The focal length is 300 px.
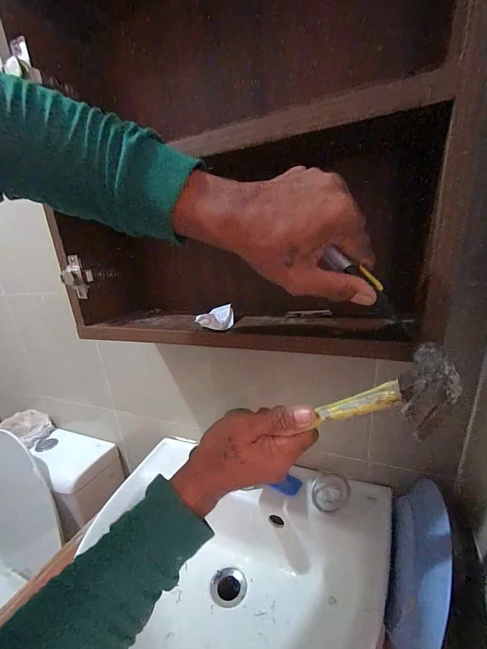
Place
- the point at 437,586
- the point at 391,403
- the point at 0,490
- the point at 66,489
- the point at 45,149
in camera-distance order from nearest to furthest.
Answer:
the point at 391,403
the point at 45,149
the point at 437,586
the point at 66,489
the point at 0,490

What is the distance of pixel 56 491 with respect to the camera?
0.614 meters

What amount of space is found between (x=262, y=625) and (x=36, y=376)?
3.656ft

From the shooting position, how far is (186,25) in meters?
0.409

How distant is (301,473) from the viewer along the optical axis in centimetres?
52.1

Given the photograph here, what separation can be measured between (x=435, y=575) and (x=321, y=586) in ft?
0.657

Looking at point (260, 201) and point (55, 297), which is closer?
point (260, 201)

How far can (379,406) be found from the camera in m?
0.232

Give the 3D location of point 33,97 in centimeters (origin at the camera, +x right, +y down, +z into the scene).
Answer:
(-15.6, -16.5, 24.3)

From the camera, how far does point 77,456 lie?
2.286 feet

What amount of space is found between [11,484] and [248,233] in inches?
36.57

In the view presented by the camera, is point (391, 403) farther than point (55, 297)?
No

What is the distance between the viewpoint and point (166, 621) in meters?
0.396

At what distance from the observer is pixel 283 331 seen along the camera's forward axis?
1.164 feet

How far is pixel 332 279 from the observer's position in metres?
0.254

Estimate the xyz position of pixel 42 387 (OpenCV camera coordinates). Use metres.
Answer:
(-0.770, 0.253, 1.107)

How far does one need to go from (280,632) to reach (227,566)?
0.131 m

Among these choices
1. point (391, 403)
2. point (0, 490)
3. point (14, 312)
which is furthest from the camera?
point (14, 312)

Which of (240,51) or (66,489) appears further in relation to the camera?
(66,489)

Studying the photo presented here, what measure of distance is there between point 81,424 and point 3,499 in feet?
0.852

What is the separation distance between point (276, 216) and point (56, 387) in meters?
1.200

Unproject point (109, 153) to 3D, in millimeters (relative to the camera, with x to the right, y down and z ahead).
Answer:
(-107, -132, 255)

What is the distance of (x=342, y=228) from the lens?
238 mm
